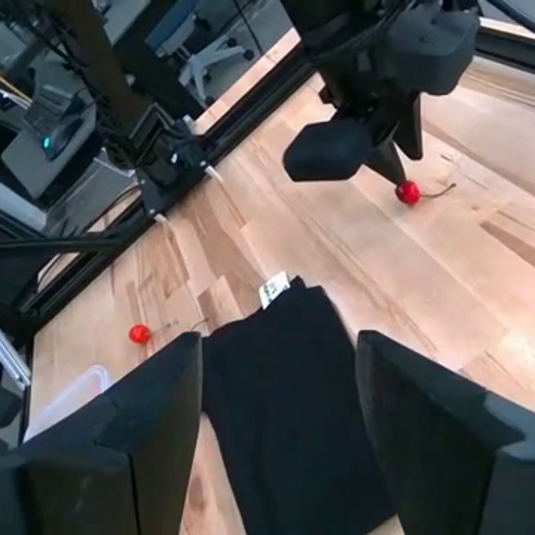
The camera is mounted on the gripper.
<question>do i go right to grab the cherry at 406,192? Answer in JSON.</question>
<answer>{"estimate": true}</answer>
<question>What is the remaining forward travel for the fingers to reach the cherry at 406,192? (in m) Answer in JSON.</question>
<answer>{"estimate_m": 0.350}</answer>
